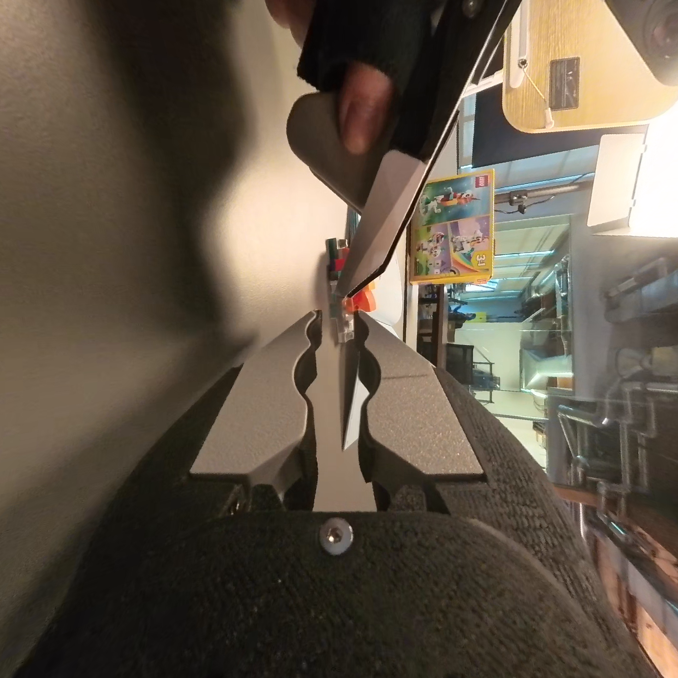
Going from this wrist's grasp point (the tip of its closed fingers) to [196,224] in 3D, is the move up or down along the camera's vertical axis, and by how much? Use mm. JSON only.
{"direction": "up", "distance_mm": 30}

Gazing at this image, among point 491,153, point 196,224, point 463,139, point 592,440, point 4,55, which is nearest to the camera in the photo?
point 4,55

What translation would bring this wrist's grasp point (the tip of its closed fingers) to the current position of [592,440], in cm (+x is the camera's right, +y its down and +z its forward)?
(384.0, 154.4, 415.1)

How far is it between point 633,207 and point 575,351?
4.624 metres

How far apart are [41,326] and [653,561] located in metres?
5.279

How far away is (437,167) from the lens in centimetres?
357.3

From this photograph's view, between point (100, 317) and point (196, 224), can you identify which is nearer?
point (100, 317)

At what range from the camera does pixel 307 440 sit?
7.3cm

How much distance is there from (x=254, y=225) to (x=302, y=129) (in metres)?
0.045

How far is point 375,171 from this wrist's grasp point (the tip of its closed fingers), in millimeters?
68

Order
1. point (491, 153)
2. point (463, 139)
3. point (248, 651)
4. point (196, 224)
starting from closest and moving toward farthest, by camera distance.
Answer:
point (248, 651) < point (196, 224) < point (491, 153) < point (463, 139)

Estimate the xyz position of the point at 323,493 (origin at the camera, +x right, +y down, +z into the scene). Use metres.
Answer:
(-0.011, 0.115, 0.213)

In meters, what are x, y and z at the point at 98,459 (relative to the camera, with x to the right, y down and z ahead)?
(-0.067, 0.034, 0.079)

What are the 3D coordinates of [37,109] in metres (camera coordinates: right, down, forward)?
(-0.071, -0.054, 0.067)

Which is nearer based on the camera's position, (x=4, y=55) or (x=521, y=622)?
(x=521, y=622)

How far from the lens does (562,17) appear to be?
1.336 feet

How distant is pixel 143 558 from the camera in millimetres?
51

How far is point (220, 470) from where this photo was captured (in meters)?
0.065

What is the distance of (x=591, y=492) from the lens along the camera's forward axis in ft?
13.063

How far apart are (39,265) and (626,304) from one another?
512.1cm

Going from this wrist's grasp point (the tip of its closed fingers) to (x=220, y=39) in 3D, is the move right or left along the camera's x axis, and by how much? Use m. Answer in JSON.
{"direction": "left", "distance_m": 0.048}

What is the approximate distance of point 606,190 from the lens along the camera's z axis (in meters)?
0.618

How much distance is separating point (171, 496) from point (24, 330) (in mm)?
51

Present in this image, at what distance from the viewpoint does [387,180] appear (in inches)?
4.11

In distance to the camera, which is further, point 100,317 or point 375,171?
point 375,171

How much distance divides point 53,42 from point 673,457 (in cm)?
519.1

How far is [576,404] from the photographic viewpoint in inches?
180.44
